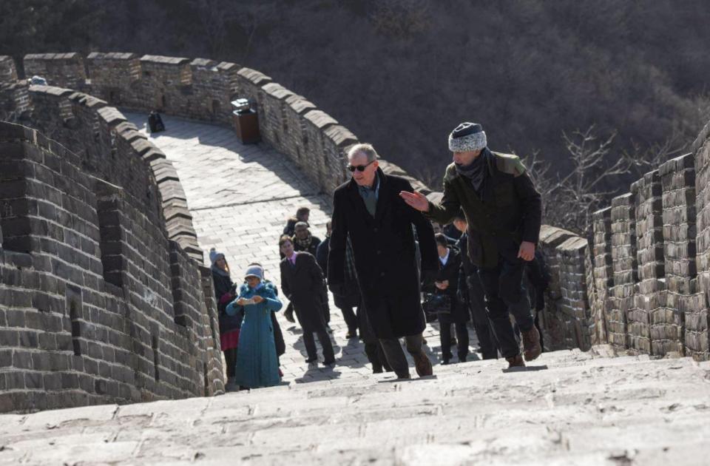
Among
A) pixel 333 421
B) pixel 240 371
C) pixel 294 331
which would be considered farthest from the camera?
pixel 294 331

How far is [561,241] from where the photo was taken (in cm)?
1115

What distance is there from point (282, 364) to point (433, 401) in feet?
22.8

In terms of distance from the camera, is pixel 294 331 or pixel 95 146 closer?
pixel 294 331

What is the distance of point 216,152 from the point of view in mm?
20953

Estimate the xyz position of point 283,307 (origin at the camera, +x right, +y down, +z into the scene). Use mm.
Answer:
(-739, 769, 13703)

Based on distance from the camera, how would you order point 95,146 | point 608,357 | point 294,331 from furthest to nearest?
1. point 95,146
2. point 294,331
3. point 608,357

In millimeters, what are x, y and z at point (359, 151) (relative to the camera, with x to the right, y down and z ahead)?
(24, -407, 6594)

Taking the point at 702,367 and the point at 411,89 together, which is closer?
the point at 702,367

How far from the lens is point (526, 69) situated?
51.9m

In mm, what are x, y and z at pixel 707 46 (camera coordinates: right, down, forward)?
(14570, -7721, 54750)

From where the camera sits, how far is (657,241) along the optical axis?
275 inches

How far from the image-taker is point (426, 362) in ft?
22.7

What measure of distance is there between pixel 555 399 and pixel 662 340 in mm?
2294

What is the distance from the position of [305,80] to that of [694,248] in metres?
45.1

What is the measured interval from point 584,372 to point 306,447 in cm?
178

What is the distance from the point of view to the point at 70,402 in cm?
636

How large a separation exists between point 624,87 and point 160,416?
48.2 meters

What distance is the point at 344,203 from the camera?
677cm

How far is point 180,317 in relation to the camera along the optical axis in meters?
9.26

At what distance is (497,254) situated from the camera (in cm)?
679

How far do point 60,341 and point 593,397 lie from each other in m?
2.88
